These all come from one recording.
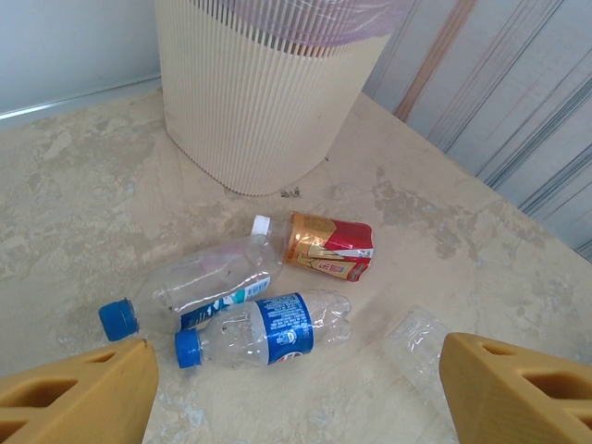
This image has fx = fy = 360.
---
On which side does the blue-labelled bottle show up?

left

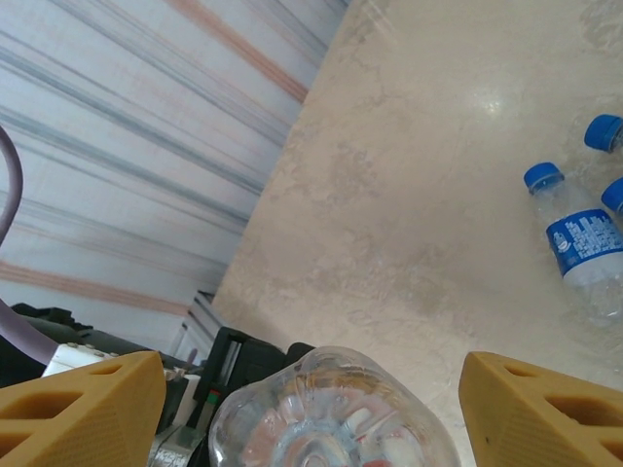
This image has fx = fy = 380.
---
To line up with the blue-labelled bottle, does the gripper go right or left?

right

